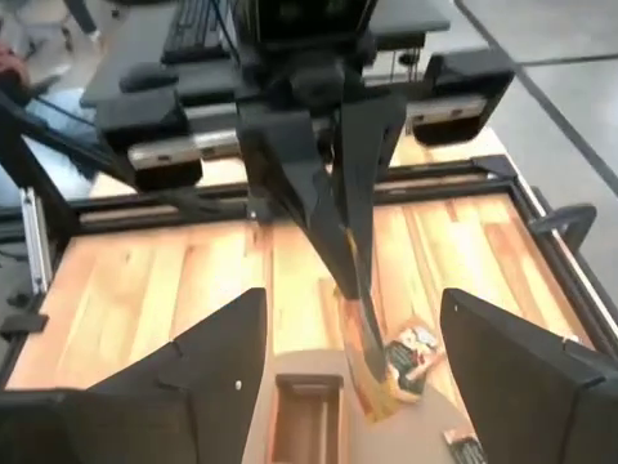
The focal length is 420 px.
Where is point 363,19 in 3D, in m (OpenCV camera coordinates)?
(0.023, -0.090, 0.177)

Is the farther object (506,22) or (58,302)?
(506,22)

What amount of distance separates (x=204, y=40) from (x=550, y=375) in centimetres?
103.9

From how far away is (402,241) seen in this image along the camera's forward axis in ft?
2.043

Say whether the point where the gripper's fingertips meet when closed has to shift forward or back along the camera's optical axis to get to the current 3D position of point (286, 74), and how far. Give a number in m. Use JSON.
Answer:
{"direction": "forward", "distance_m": 0.072}

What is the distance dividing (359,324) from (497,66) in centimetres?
12.9

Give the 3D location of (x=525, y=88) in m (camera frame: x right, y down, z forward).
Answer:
(1.313, -0.867, 2.478)

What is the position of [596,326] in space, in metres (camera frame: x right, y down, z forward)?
(0.348, 0.115, 0.490)

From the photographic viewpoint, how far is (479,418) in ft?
0.284

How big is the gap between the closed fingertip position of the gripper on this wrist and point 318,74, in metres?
0.113

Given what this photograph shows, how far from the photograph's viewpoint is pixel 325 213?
16.9cm

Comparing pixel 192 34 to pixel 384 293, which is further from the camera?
pixel 192 34

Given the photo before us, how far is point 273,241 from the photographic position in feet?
2.116

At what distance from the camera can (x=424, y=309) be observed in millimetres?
540

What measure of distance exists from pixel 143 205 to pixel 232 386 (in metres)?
0.691

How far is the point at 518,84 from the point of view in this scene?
252.0 cm

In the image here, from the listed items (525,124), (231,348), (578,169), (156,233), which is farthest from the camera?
(525,124)

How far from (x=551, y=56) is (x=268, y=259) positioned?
2.934 metres

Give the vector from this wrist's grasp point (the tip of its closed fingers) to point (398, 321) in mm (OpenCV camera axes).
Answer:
(102, 96, 424)

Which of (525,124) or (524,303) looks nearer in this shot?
(524,303)

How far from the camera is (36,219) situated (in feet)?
2.023

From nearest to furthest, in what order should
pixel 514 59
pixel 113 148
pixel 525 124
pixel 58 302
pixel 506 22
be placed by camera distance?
pixel 113 148, pixel 58 302, pixel 525 124, pixel 514 59, pixel 506 22

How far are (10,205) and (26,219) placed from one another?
0.493ft

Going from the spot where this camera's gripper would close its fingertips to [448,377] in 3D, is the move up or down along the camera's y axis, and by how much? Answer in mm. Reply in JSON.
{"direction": "down", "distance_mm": 149}

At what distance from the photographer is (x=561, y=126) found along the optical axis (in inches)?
85.96

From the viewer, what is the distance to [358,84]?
0.187m

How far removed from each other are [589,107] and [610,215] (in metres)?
0.883
